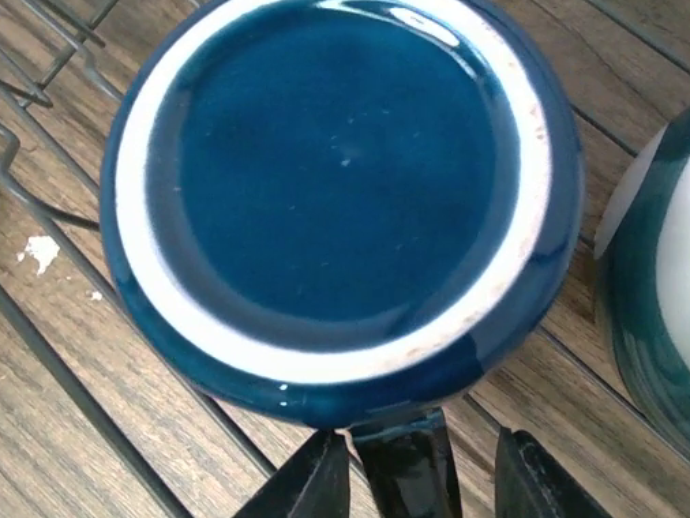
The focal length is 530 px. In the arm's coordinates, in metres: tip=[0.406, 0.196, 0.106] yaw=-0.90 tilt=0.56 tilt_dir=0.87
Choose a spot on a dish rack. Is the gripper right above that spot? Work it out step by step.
Dish rack: pixel (17, 89)
Going straight down, the gripper lands at: (422, 461)
Offset right in the image ≈ -0.179 m
Offset up in the image ≈ 0.122 m
Image right, in the arm's axes = (cos(yaw), sin(yaw)) = (cos(-0.90), sin(-0.90)) = (0.622, -0.783)
Image up, in the arm's axes = (-sin(yaw), cos(yaw)) = (0.783, 0.622)
Move = offset right * image right + offset up * image up = -0.179 * (0.622, -0.783) + 0.122 * (0.783, 0.622) = (-0.016, 0.216) m
Target = tip + move = (0.406, 0.196) + (-0.016, 0.216) = (0.390, 0.412) m
Distance to move = sqrt((-0.016)^2 + 0.216^2) = 0.217 m
Lined up (within 0.02 m)? 0.217 >= 0.02, so no
